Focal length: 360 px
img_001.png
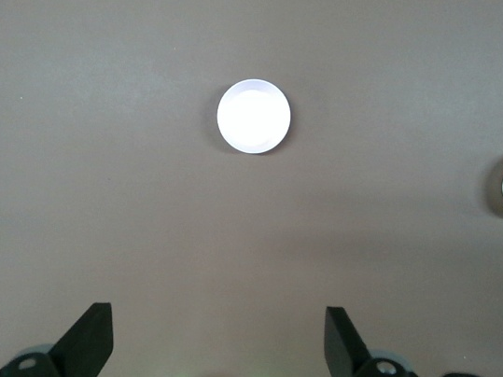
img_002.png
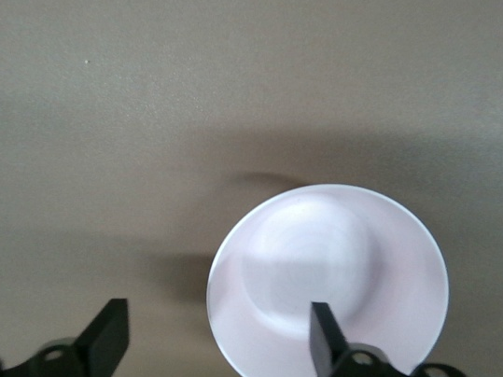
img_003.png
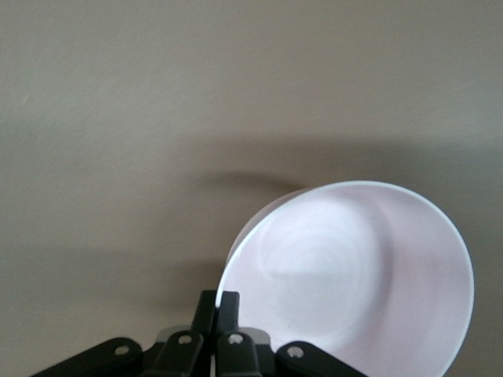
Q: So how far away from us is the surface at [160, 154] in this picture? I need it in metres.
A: 0.202
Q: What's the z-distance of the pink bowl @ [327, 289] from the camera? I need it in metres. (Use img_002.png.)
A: 0.224
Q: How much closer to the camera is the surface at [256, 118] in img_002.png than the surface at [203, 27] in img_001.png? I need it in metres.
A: 0.404
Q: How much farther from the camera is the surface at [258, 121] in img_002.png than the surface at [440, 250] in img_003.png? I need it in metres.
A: 0.048
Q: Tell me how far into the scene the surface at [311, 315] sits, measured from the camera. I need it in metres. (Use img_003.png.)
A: 0.194
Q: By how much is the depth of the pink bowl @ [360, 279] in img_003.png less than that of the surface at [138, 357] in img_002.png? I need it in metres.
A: 0.042
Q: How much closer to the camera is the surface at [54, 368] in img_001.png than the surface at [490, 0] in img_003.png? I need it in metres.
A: 0.087
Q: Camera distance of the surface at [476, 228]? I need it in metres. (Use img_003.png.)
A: 0.214
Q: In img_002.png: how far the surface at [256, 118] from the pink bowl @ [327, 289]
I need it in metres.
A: 0.113
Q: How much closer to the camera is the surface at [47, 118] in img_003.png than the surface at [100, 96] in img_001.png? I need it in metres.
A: 0.427
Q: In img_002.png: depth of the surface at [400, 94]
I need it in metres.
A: 0.205
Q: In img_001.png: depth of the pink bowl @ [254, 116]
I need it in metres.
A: 0.633
